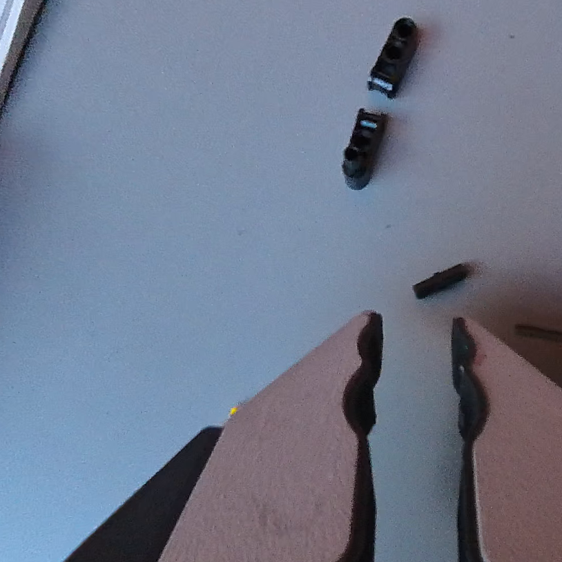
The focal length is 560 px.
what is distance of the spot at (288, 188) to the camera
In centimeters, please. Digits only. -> 18.3
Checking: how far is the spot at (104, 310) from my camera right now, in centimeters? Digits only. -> 18.5
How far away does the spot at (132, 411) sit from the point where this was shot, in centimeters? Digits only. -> 17.5
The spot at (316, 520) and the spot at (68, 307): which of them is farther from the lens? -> spot at (68, 307)
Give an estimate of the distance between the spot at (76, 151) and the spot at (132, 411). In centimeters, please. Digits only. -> 8.2
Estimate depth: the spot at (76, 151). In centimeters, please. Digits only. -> 20.0
